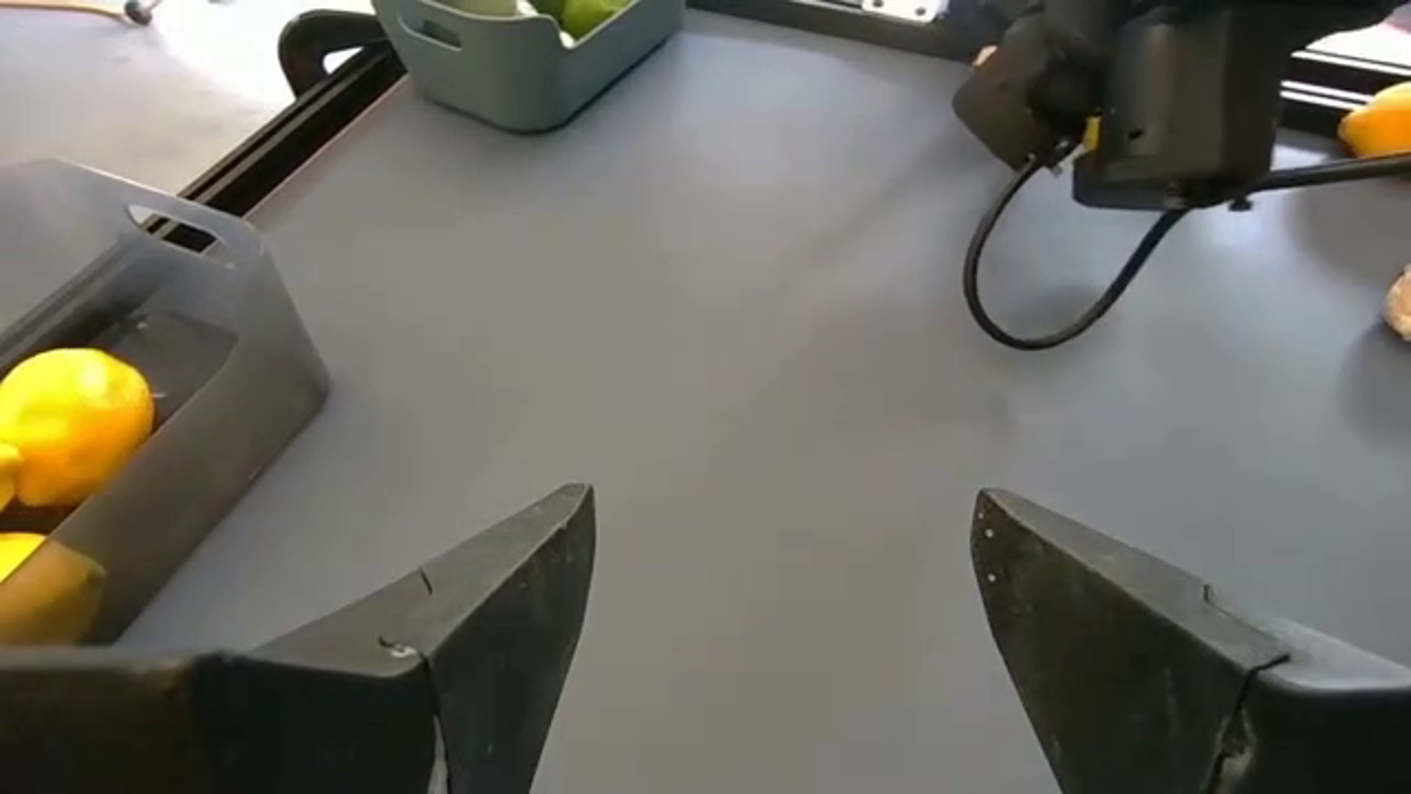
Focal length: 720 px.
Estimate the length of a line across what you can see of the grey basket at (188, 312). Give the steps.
Physical size ≈ 15.7 cm
Edge pixels: (164, 195), (164, 583)
Apparent size = 583 − 195 = 388 px
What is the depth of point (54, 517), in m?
0.272
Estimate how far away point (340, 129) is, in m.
0.453
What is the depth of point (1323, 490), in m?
0.299
